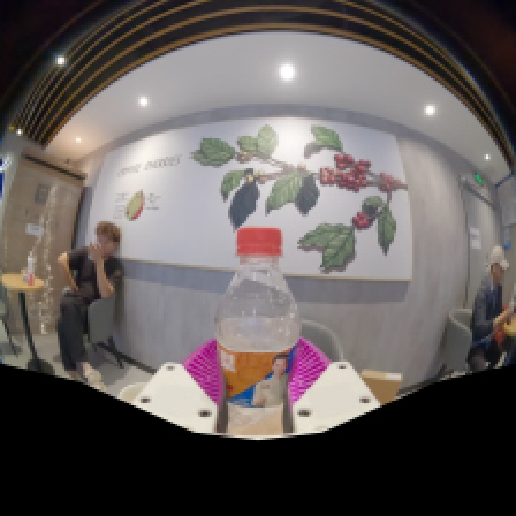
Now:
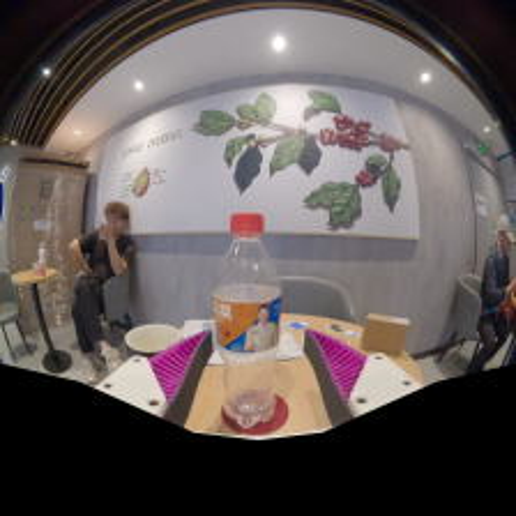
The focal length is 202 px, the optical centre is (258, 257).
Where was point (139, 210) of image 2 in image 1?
[130, 234]
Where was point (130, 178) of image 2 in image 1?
[124, 199]
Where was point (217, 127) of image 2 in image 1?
[216, 158]
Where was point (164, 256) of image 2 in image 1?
[152, 285]
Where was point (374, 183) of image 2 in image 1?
[370, 225]
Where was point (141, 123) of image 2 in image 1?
[141, 142]
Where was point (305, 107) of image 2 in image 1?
[306, 143]
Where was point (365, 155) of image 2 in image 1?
[362, 196]
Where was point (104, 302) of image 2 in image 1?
[89, 323]
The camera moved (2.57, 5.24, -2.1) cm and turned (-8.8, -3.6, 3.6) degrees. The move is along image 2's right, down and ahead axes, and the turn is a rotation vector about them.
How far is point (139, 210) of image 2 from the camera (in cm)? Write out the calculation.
Match in image 1: (130, 234)
Lens distortion: too large to triangulate
Estimated depth ≈ 148.5 cm
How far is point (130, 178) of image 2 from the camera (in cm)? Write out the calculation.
Match in image 1: (124, 199)
Lens distortion: too large to triangulate
Estimated depth ≈ 147.6 cm
